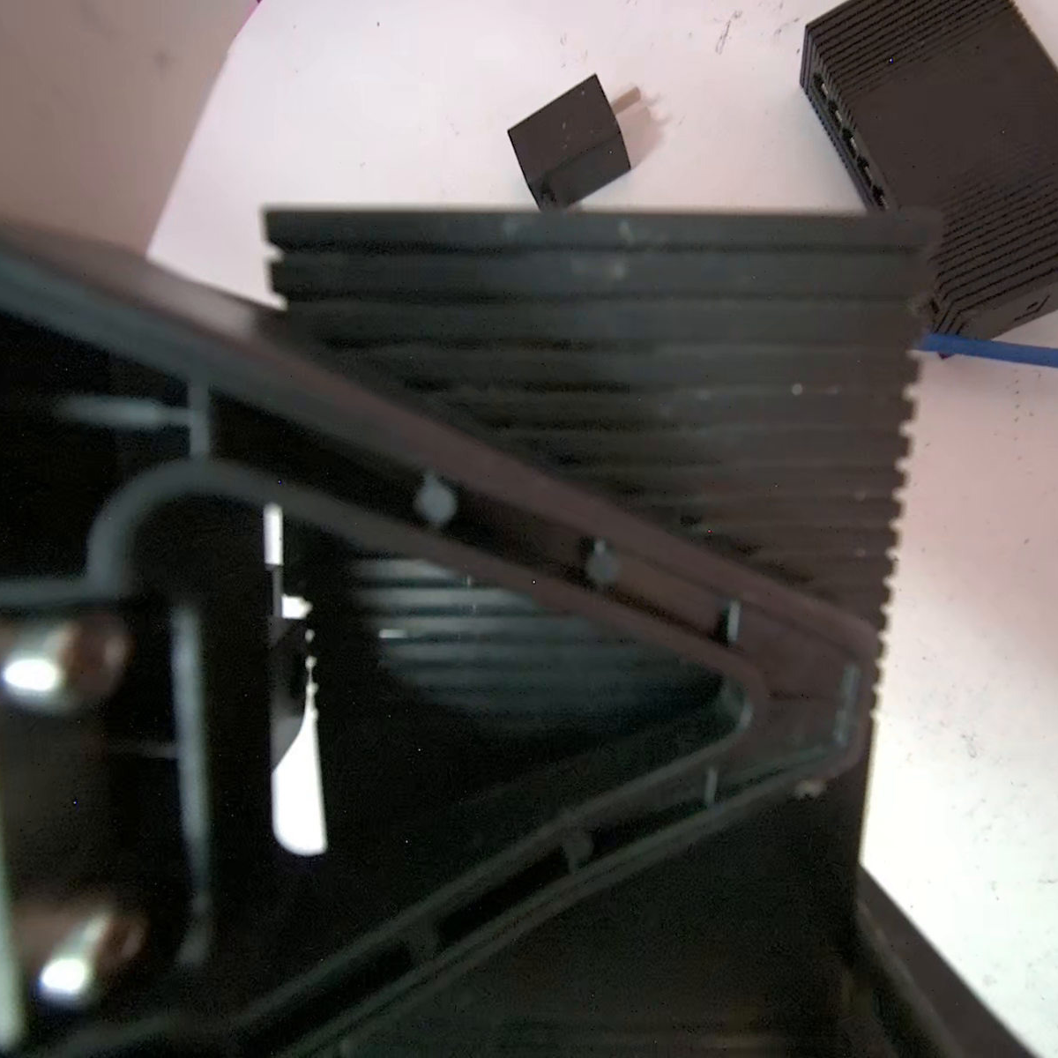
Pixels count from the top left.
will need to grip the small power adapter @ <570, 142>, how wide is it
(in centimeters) approximately 4.8cm
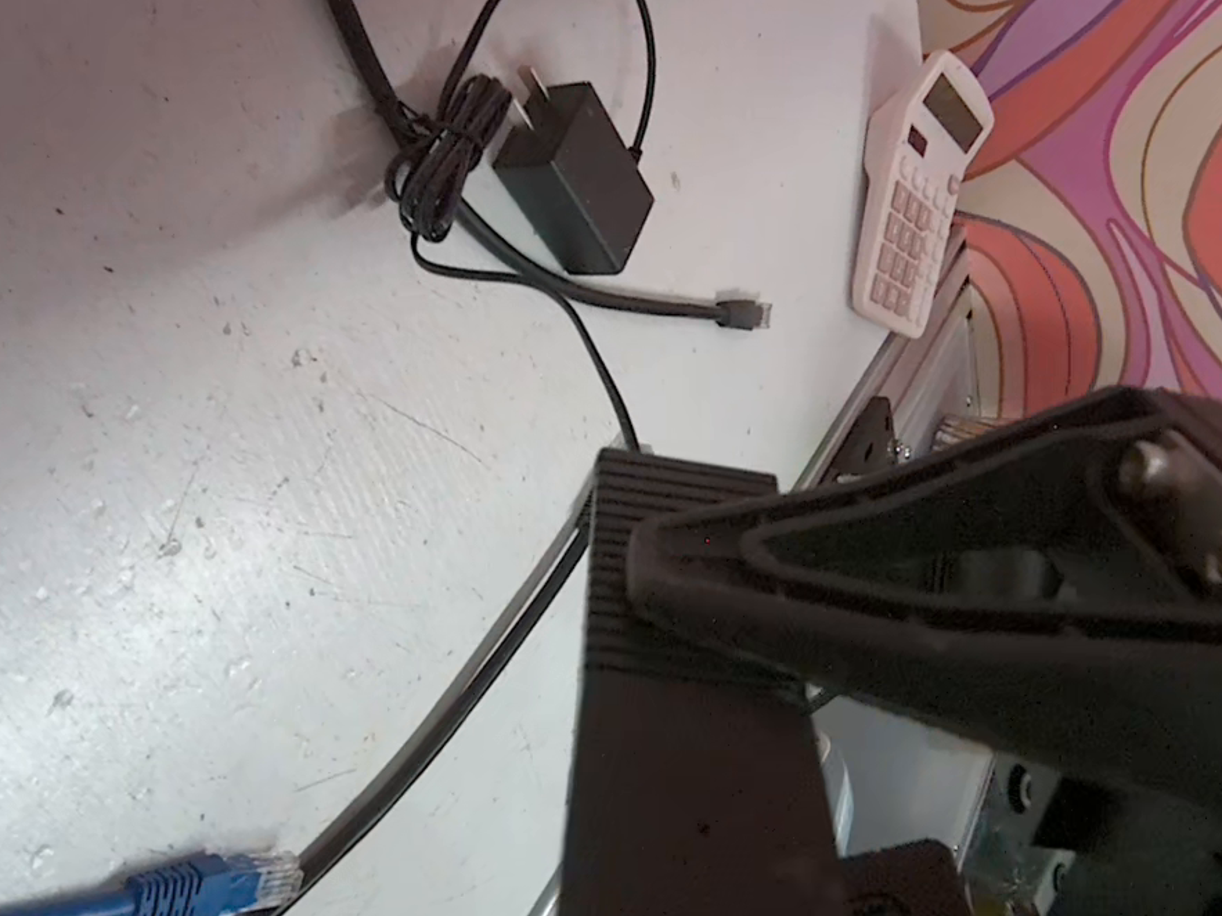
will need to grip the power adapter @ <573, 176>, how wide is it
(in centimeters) approximately 4.2cm
